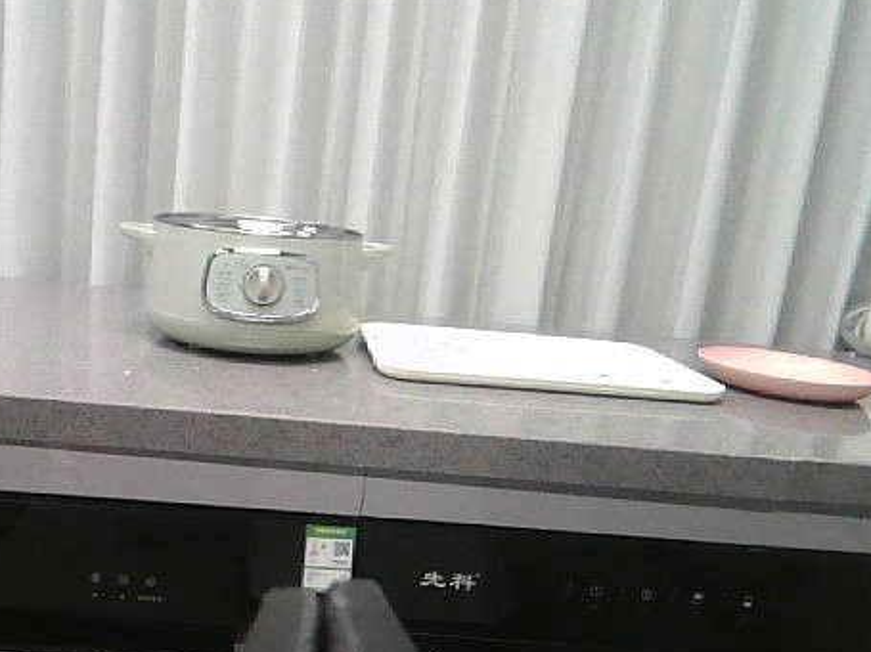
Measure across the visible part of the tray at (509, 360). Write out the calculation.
Actual size ≈ 39.0 cm
Endpoints: (366, 349), (702, 375)
Size in pixels = √((702 − 366)² + (375 − 349)²) = 337 px
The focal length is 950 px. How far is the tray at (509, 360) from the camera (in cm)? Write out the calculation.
Depth = focal length × actual size ÷ size in pixels = 950 × 39.0 ÷ 337 = 109.9 cm
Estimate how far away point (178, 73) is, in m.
1.364
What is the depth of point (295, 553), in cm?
85.4
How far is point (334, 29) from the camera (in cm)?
136.0
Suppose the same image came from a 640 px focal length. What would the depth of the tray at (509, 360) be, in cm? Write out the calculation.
Depth = focal length × actual size ÷ size in pixels = 640 × 39.0 ÷ 337 = 74.1 cm
